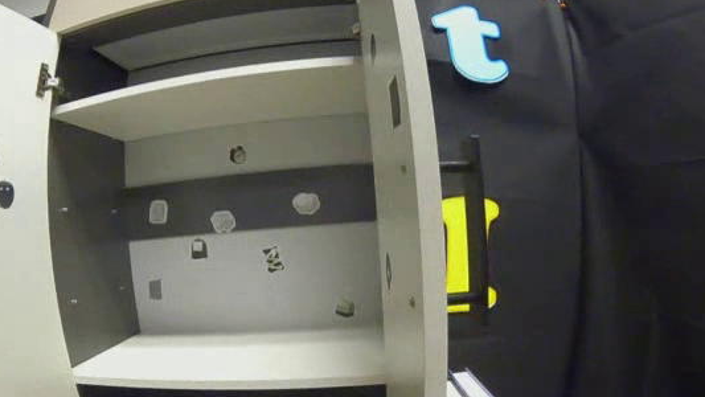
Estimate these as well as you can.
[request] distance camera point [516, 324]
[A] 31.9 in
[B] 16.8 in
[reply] A
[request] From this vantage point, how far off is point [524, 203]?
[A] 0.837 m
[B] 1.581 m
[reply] A
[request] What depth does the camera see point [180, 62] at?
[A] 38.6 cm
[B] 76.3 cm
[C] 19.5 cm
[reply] B
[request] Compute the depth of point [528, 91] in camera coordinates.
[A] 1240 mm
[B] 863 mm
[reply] B
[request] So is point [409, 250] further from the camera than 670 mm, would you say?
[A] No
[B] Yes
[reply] A
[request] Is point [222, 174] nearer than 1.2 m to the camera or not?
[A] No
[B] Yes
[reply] B
